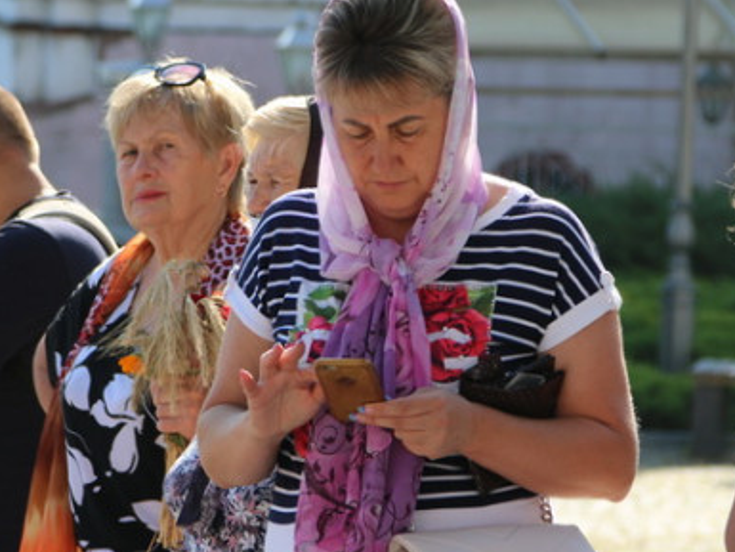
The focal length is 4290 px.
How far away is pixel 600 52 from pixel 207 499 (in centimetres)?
3210

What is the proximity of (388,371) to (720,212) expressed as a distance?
29479 millimetres

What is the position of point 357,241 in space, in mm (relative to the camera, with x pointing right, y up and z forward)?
(-15, 52, 6521)

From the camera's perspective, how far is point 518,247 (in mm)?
6541

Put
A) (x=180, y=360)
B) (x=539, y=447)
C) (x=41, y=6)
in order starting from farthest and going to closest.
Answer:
(x=41, y=6)
(x=180, y=360)
(x=539, y=447)

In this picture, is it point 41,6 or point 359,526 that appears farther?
point 41,6

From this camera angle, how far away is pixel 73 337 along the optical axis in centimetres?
839

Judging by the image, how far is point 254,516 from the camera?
741cm

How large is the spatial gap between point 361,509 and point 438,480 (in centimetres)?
19

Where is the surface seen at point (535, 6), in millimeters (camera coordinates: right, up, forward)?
(1555, 2492, 39712)

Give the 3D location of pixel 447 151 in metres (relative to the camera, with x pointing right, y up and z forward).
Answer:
(0.12, 0.19, 6.45)

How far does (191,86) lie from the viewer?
831 centimetres

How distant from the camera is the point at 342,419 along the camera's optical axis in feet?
20.9

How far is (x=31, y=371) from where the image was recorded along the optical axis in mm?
9068

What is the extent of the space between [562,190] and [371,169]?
31827mm

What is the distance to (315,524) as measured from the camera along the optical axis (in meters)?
6.45

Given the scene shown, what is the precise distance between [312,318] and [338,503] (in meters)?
0.36

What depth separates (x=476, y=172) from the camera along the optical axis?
6.57m

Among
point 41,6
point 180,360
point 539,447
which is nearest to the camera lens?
point 539,447

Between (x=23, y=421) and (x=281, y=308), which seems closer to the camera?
(x=281, y=308)

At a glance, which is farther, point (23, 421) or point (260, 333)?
point (23, 421)

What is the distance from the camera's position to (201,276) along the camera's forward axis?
8.17 m

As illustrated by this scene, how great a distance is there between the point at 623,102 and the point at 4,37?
21.3 ft
